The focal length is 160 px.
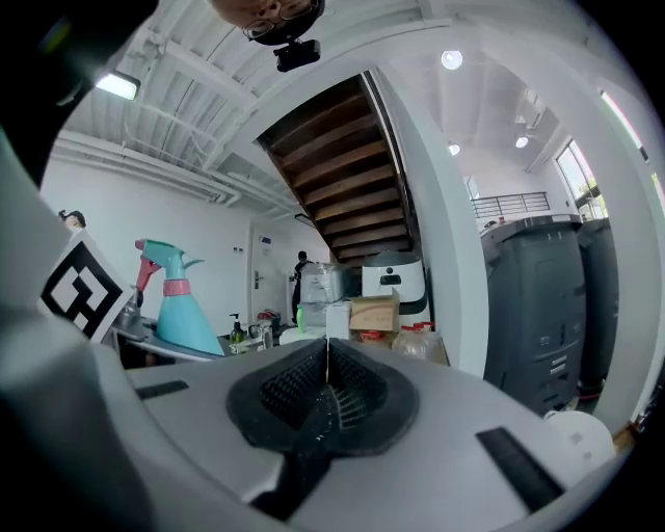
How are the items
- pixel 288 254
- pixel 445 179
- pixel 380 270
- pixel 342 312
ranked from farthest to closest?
pixel 288 254
pixel 380 270
pixel 342 312
pixel 445 179

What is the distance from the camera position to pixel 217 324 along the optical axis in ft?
6.556

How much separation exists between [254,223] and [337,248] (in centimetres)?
164.5

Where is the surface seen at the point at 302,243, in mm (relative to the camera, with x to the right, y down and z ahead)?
(-735, -464, 3785)

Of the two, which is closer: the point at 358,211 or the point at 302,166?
the point at 302,166

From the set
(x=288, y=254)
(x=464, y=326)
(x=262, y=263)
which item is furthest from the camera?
(x=288, y=254)

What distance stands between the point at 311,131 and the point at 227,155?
1.021 metres

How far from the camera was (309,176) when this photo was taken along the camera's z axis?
172.0 cm

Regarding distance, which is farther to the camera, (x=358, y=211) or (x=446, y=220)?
(x=358, y=211)

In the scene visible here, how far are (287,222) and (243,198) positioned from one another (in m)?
1.107

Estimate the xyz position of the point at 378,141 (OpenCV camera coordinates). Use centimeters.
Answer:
(45.9, -121.1, 131.5)

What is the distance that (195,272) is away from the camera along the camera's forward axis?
6.068 feet

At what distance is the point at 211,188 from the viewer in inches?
72.56

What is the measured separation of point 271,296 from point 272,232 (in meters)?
1.306

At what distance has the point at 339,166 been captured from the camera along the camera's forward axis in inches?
60.49

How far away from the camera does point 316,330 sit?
1.243 m

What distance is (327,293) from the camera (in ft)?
5.189

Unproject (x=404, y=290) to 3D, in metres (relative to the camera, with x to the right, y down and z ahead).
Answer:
(0.541, 0.210, 1.115)

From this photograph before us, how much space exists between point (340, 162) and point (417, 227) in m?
1.456

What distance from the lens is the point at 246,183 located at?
1.946 metres

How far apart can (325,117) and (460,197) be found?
1.467m

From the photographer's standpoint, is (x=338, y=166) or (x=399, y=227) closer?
(x=338, y=166)

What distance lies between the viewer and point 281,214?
3.079 m
